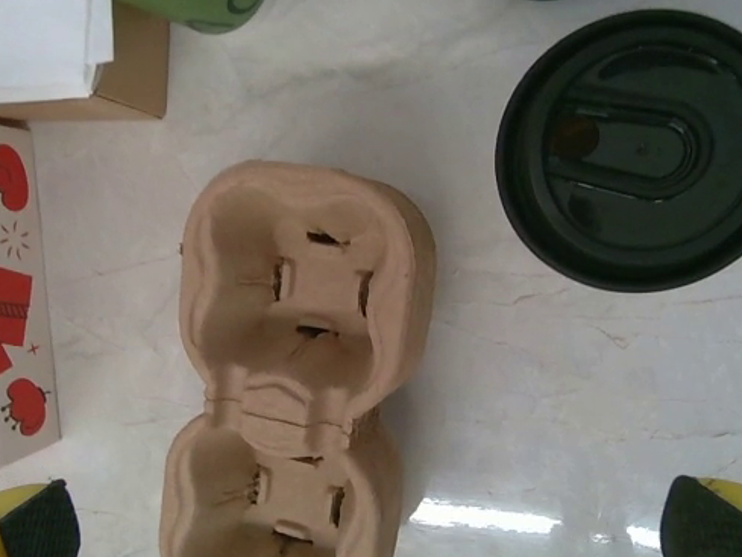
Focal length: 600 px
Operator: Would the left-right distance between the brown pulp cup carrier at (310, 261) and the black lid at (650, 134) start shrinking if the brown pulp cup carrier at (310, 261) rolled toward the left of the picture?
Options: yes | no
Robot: no
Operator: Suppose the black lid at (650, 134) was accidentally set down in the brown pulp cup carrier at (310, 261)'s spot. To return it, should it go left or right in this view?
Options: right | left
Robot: right
